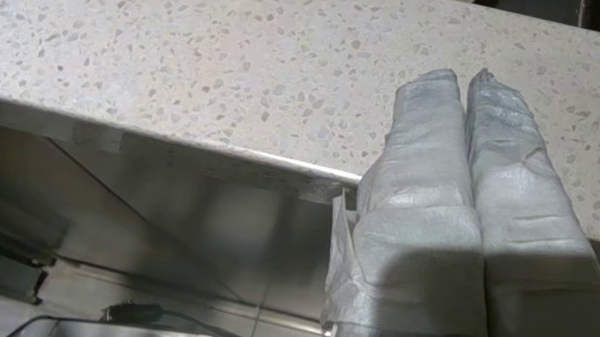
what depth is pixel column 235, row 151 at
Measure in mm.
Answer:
Depth: 258 millimeters.
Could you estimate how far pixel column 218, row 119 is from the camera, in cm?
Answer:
Close to 26.3 centimeters.
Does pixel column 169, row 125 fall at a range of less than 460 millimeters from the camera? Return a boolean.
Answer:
true
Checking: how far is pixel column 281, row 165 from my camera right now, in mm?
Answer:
Maybe 255 millimeters.
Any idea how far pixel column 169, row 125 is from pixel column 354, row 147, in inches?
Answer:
That's roughly 3.1 inches.
